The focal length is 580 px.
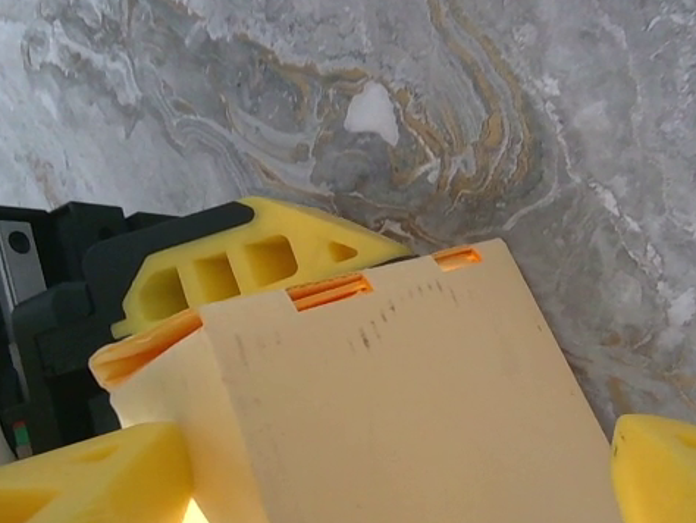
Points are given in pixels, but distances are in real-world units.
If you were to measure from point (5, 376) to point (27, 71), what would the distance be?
22.3cm

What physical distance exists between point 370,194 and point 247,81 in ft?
0.222

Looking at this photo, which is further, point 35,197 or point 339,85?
point 35,197

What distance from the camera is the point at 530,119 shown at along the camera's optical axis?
0.492 ft

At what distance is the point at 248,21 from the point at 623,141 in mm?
137

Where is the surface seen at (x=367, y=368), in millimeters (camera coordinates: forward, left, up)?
(100, -4, -18)

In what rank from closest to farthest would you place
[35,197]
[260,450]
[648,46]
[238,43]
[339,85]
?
[260,450], [648,46], [339,85], [238,43], [35,197]

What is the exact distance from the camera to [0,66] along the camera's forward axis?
12.69 inches

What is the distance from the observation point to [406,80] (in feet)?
0.562

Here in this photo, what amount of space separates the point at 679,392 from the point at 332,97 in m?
0.134

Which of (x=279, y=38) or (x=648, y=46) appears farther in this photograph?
(x=279, y=38)

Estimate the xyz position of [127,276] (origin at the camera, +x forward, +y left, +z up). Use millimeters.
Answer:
(133, 49, -3)

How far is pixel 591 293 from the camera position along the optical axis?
0.149 meters

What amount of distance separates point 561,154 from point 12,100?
11.89 inches

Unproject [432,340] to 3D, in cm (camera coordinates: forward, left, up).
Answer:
(11.5, -1.7, -1.6)

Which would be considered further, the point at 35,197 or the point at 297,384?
the point at 35,197

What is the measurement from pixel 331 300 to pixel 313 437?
26 millimetres

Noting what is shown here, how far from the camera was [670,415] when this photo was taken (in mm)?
143

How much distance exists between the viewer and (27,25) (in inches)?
11.76

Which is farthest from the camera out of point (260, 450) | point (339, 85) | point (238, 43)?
point (238, 43)

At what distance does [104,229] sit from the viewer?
0.171 m

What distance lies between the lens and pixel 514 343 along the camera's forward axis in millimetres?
136

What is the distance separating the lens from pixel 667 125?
0.130 m
